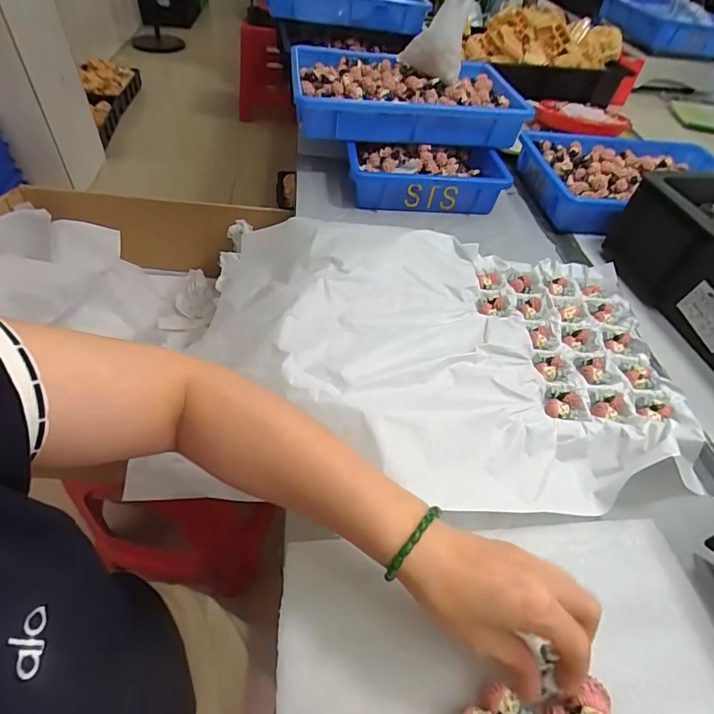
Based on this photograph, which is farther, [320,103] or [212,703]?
[320,103]

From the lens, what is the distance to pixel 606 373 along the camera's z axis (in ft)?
1.50

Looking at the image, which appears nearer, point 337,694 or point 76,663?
point 76,663

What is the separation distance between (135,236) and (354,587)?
0.71 m

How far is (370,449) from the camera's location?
1.183 ft

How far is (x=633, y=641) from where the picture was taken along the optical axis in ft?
1.04

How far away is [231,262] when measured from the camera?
0.71m

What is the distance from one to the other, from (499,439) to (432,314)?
164 millimetres

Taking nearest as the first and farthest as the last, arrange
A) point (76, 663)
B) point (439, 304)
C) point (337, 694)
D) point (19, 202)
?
point (76, 663)
point (337, 694)
point (439, 304)
point (19, 202)

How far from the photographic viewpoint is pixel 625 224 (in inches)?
24.53

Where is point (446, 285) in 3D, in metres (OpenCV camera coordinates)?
(0.107, -0.085, 0.523)

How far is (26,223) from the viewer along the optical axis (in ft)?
2.32

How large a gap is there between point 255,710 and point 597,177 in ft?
2.78

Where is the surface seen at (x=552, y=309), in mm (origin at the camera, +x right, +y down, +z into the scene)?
(234, -57, 523)

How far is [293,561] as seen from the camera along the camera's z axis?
324 mm

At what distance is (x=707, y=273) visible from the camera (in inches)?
20.24

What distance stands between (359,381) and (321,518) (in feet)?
0.49

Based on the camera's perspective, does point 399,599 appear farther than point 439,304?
No

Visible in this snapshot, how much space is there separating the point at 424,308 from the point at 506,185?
0.30 m

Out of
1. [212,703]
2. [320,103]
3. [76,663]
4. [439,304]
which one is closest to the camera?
[76,663]

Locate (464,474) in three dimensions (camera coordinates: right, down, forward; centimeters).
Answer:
(9.0, 9.8, 36.3)

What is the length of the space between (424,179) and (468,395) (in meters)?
0.39

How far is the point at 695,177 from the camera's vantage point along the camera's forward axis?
57.8 cm
